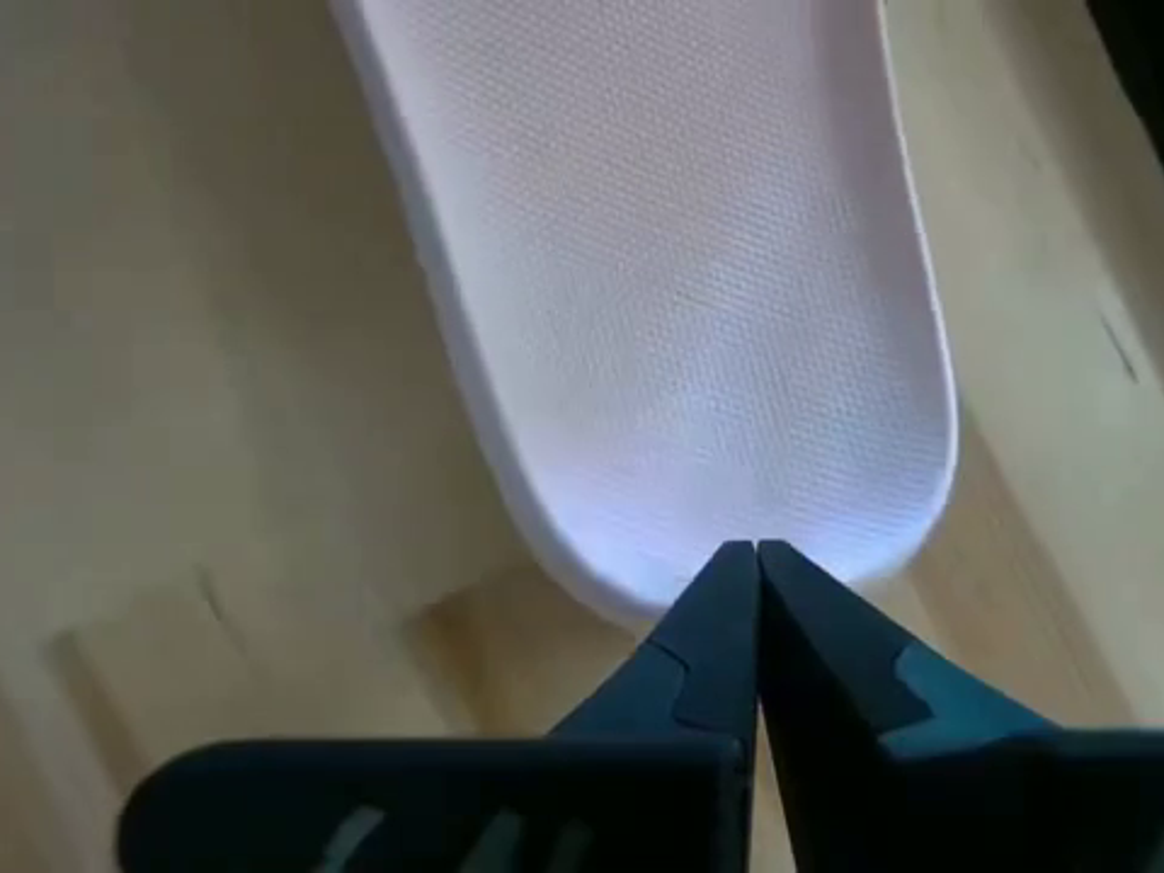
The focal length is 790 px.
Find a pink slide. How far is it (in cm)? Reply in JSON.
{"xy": [675, 292], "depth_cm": 13.5}
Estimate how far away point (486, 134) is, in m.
0.128
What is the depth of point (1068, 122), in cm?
16.8
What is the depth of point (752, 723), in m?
0.062
